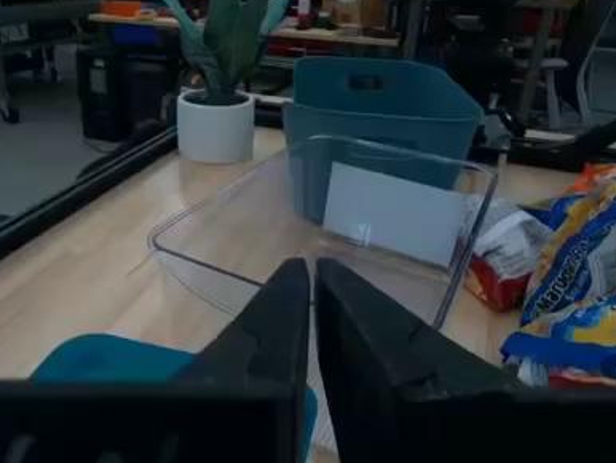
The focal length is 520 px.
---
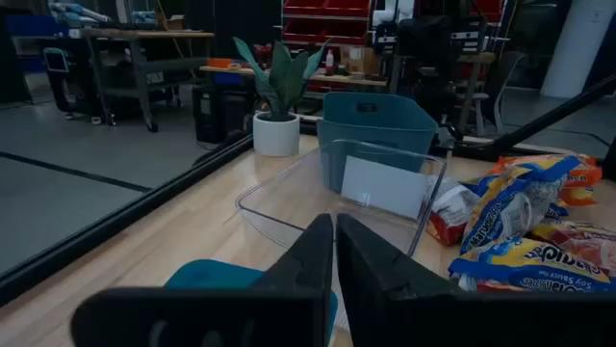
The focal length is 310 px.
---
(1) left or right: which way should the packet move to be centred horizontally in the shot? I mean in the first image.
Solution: left
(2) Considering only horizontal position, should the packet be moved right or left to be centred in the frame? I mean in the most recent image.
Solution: left
